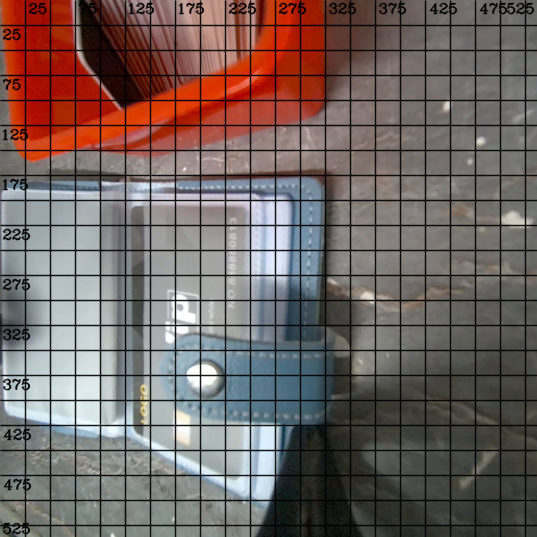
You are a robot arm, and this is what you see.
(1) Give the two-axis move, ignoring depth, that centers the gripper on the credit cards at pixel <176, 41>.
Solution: 3.6cm to the left, then 10.3cm up
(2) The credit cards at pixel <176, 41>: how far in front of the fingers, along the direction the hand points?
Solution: 4.3cm
